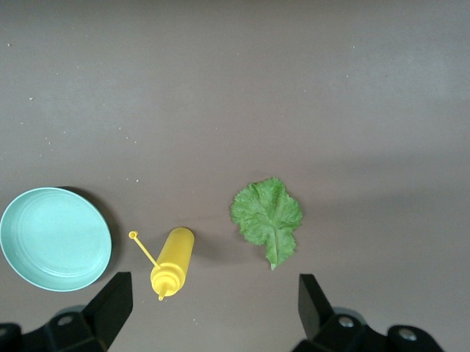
Suppose a bug flipped the camera feed horizontally. Would the yellow squeeze bottle near column 169, row 273 then show up to the left or right of the leaf near column 266, row 214? Answer: Right.
If x-coordinates increased from the right edge toward the left edge, would the leaf near column 266, row 214 have a higher x-coordinate than the yellow squeeze bottle near column 169, row 273? Answer: No.
With the camera held level facing north, which way from centre lies the mint green plate near column 54, row 235, west or east? Answer: West.
